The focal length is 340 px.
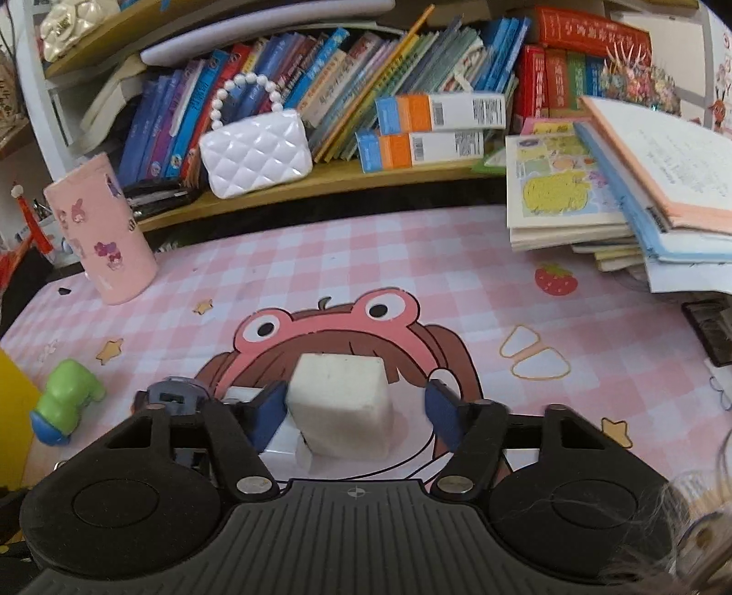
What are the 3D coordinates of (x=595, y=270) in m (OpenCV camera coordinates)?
(0.206, -0.030, 0.240)

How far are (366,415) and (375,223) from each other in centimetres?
25.0

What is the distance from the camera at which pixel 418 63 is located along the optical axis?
325 mm

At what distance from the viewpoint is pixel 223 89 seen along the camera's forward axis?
0.319 m

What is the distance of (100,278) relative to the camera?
30.2cm

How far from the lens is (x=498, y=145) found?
0.342 metres

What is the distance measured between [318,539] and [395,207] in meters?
0.385

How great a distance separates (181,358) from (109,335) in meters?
0.123

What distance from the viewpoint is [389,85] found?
342mm

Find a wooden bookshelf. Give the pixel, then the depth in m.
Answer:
[330, 174], 0.379 m

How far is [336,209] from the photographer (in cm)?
39.9

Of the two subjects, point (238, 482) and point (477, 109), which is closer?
point (238, 482)

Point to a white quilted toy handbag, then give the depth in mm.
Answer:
(256, 151), 348 mm

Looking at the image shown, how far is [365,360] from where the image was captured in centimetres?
15.0

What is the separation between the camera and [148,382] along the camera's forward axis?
0.230 m

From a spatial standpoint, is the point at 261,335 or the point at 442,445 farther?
the point at 261,335

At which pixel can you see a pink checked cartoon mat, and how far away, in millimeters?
(411,256), 295 millimeters

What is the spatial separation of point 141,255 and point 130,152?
21.2cm

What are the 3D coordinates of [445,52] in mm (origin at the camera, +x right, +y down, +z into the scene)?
(107, -299, 315)

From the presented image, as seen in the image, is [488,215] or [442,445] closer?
[442,445]
